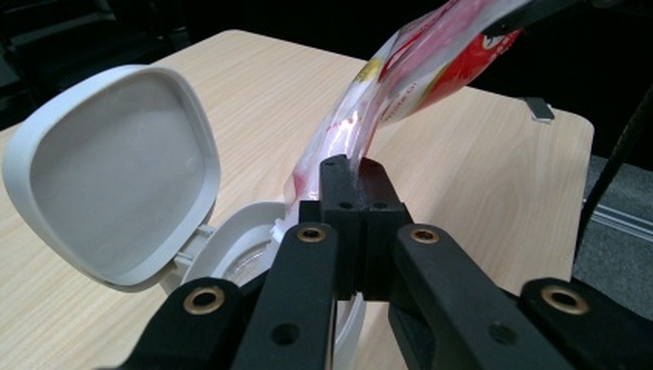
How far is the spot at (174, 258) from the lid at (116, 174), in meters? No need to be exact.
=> ~0.05 meters
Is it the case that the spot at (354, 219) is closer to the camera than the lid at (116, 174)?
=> yes
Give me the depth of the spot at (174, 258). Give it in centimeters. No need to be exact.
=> ~15 centimeters
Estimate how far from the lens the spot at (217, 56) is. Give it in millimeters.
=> ~539 millimeters
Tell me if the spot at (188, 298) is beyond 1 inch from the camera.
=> yes
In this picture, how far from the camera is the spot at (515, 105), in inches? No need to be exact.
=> ~16 inches
